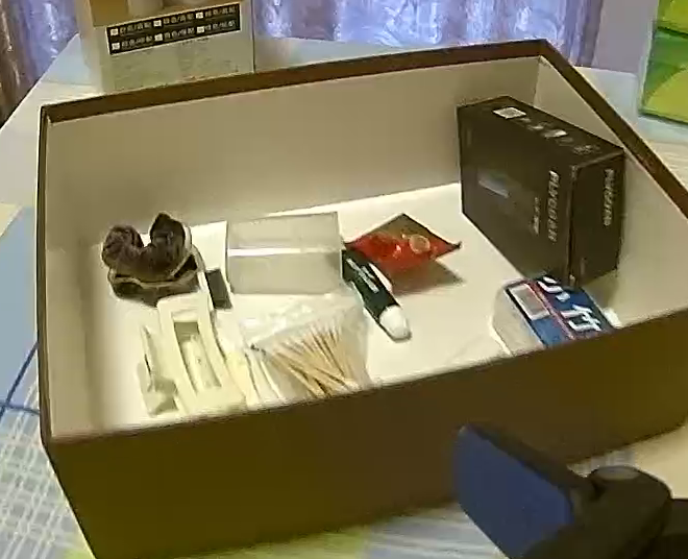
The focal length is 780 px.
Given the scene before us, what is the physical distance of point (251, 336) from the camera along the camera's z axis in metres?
0.454

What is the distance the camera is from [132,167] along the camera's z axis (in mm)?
484

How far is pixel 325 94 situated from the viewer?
19.23 inches

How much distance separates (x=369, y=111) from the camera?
0.507 metres

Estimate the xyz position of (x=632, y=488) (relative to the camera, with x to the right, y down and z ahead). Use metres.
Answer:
(0.040, 0.029, 0.099)

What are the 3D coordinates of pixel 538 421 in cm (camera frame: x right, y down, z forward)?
(9.4, 6.7, 36.0)

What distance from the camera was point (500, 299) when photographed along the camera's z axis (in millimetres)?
467

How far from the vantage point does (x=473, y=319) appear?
1.597 ft

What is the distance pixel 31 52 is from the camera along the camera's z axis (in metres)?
1.623

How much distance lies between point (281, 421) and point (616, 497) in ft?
0.694

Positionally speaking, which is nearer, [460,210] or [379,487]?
[379,487]

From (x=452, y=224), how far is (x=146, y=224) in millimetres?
214

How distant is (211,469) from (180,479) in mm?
14

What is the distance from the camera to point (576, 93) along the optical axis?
19.06 inches

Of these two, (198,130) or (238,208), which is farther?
(238,208)

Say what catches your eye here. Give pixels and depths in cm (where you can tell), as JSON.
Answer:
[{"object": "blue-labelled pack", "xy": [558, 311], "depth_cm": 45.2}, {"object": "clear bag", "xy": [314, 351]}, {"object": "dark clip", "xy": [148, 251], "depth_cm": 46.8}]

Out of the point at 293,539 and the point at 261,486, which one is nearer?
the point at 261,486

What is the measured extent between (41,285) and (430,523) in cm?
22.9
